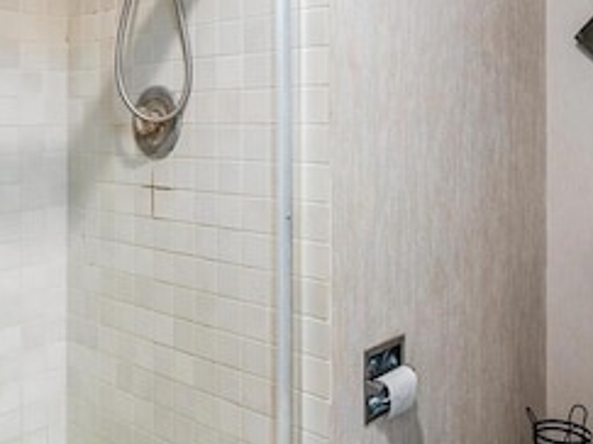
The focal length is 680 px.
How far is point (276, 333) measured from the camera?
1.45 m

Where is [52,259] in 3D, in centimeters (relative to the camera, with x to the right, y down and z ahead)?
(-69, 10, 191)

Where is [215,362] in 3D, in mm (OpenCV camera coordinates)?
(-185, 309, 1577)

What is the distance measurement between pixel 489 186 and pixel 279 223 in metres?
0.70

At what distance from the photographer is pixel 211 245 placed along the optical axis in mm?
1551

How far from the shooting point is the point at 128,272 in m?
1.77

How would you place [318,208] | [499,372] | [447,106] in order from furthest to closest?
[499,372]
[447,106]
[318,208]

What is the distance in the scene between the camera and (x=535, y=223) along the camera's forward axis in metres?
2.07

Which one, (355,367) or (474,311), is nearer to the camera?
(355,367)

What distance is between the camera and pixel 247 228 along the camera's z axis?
1.48 meters

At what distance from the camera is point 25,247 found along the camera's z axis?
1855mm

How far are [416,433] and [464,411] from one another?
9.2 inches

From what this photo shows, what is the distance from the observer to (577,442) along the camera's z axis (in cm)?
212

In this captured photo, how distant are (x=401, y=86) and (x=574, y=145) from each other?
0.83m

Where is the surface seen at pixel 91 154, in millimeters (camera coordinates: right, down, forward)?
(-563, -189, 1826)

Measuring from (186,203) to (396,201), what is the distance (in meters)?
0.49

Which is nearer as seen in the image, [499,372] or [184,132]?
[184,132]

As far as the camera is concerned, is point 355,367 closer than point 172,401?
Yes

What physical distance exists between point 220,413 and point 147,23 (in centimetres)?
94

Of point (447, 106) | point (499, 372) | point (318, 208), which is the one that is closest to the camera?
point (318, 208)

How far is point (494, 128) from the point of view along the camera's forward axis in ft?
6.01

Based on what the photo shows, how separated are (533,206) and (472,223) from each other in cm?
38

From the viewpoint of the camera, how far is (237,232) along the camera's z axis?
4.91 feet
